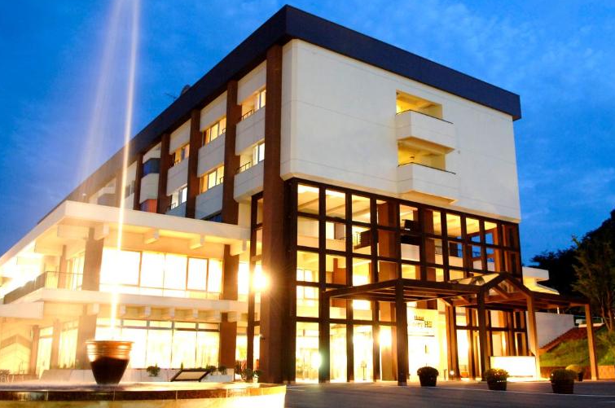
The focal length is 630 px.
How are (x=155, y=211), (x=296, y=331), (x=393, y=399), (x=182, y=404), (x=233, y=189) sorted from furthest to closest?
(x=155, y=211) > (x=233, y=189) > (x=296, y=331) > (x=393, y=399) > (x=182, y=404)

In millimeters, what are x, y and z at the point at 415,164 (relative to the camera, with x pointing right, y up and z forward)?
(6563, 2387, 37964)

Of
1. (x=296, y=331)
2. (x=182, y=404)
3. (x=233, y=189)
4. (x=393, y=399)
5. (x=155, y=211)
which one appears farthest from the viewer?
(x=155, y=211)

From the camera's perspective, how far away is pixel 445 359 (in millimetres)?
39593

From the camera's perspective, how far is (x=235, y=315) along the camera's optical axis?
3607 centimetres

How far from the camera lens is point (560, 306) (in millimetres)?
34940

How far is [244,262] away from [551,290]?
22.3m

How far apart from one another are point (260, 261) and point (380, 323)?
25.9 feet

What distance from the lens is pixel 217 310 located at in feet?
116

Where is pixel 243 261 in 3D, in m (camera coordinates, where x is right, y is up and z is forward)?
(-3.94, -3.55, 38.65)

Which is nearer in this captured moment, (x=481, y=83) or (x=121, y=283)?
(x=121, y=283)

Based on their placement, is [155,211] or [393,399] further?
[155,211]

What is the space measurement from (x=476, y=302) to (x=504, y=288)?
180cm

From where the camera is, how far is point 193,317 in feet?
116

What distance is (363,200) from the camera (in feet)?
127

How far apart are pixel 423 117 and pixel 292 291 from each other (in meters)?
14.2

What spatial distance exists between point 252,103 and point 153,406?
109 feet

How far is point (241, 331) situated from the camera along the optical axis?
38.5 m

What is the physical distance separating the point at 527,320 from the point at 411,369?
11719mm

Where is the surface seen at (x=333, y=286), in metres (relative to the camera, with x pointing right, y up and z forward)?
(1.45, -4.53, 34.51)

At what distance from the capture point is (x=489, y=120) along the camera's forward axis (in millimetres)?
44562

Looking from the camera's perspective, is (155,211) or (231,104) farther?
(155,211)

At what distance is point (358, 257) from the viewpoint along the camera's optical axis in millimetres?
36016
